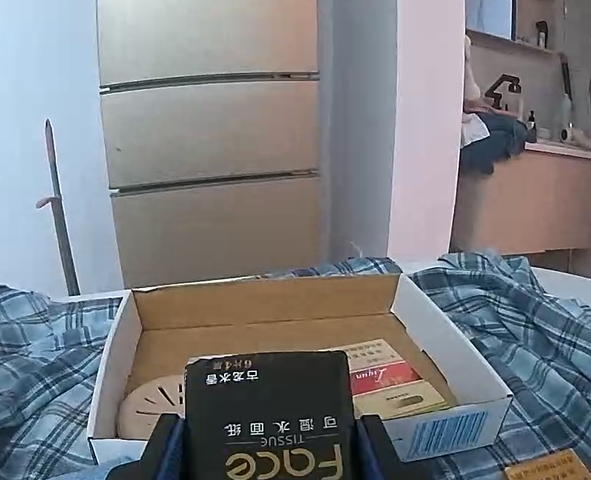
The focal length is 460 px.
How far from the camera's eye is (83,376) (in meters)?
0.313

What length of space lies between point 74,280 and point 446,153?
46.84 inches

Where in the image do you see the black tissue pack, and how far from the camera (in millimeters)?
(270,463), 102 millimeters

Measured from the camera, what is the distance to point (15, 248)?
144.3 centimetres

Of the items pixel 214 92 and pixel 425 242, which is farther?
pixel 425 242

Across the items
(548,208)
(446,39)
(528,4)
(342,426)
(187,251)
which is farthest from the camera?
(528,4)

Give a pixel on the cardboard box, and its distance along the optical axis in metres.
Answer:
(457, 356), 0.301 metres

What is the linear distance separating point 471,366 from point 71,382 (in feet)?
0.949

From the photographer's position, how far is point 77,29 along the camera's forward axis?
1.298 metres

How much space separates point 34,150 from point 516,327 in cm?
153.2

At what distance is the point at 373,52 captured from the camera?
1.339 metres

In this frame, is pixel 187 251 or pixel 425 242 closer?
pixel 187 251

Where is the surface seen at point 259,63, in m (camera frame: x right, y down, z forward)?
(-0.081, -0.425, 1.038)

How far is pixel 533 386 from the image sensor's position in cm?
30.8

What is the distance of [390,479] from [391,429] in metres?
0.153

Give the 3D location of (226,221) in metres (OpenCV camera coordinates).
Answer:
(-0.170, -0.048, 1.130)

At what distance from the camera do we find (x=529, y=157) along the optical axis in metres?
1.419

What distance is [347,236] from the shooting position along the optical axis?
5.495 feet

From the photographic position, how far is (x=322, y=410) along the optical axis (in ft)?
0.372
